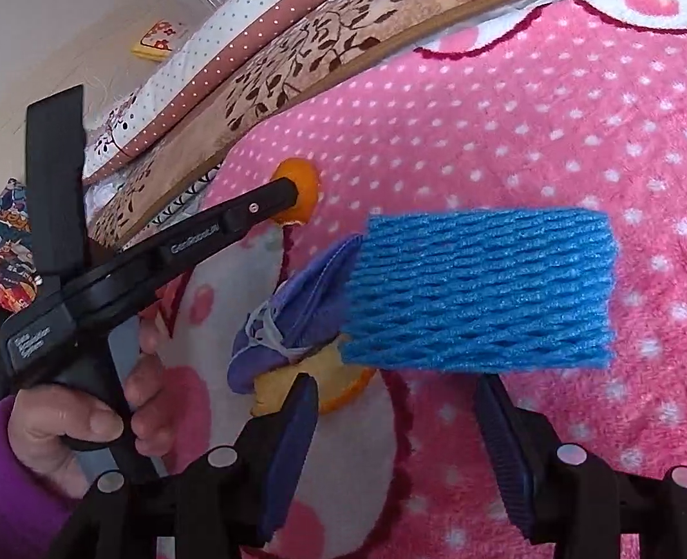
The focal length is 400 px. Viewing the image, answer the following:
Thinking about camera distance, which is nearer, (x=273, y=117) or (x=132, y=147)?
(x=273, y=117)

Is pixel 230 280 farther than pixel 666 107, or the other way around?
pixel 230 280

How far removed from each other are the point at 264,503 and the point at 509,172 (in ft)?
0.501

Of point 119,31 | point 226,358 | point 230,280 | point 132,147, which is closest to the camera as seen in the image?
point 226,358

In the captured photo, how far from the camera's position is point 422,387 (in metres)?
0.134

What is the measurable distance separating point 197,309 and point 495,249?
22.0cm

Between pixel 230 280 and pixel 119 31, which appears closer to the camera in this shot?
pixel 230 280

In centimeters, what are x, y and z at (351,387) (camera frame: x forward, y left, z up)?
(14.4, -0.3, -4.0)

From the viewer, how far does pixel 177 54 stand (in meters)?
0.684

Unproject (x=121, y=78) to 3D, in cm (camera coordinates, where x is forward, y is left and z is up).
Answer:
(141.3, 102.9, 87.9)

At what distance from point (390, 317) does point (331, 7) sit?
54.8 centimetres

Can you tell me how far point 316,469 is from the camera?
0.471 ft

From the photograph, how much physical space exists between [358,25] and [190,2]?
2.397m

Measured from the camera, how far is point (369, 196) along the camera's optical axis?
209 mm

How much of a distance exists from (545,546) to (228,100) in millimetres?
649

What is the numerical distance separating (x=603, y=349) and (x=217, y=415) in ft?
0.617

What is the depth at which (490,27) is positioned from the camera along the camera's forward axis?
0.672ft

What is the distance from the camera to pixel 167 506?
68 mm

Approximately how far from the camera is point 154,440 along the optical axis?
0.544ft

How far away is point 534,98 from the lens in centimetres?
16.6

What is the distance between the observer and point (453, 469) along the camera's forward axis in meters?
0.111

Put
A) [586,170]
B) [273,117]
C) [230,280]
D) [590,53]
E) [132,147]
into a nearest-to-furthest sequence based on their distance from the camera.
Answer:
1. [586,170]
2. [590,53]
3. [230,280]
4. [273,117]
5. [132,147]

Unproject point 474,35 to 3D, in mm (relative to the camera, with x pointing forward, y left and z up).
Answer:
(211, -80, 159)
